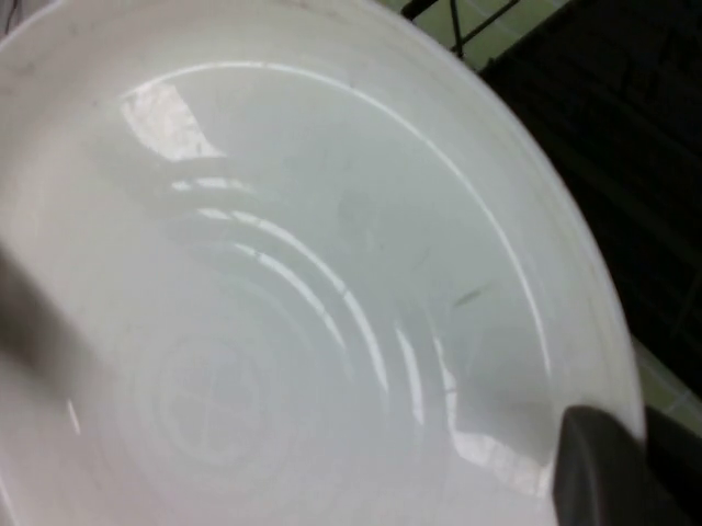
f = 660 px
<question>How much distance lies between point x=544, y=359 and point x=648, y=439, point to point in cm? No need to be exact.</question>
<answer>Close to 3 centimetres.</answer>
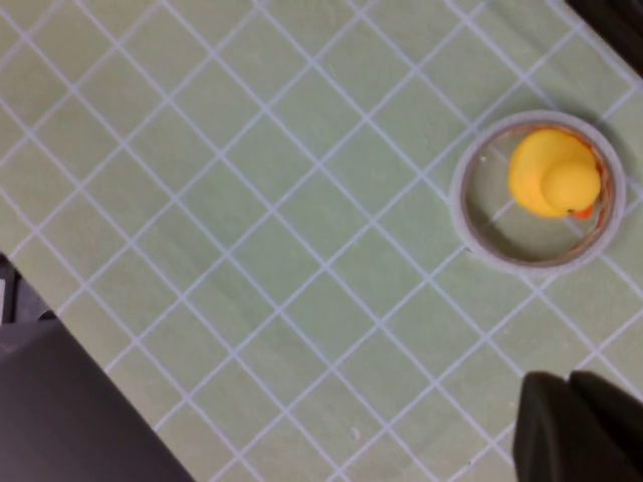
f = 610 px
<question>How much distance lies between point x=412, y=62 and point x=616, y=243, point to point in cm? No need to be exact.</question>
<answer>Close to 16 centimetres.</answer>
